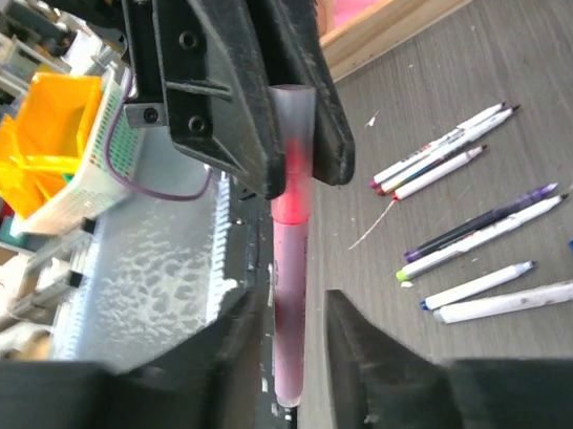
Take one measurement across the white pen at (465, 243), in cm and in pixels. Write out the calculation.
Real size ≈ 13.4 cm
Edges: (397, 277), (567, 195)
Apparent size = sqrt((567 - 397)^2 + (277 - 195)^2) = 189 px
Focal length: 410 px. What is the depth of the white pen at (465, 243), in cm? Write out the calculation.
Depth = focal length * real size / apparent size = 410 * 13.4 / 189 = 29.1 cm
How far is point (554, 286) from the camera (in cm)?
26.2
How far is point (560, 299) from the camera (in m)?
0.262
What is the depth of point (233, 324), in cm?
10.4
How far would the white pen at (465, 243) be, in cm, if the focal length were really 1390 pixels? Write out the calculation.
Depth = focal length * real size / apparent size = 1390 * 13.4 / 189 = 98.6 cm
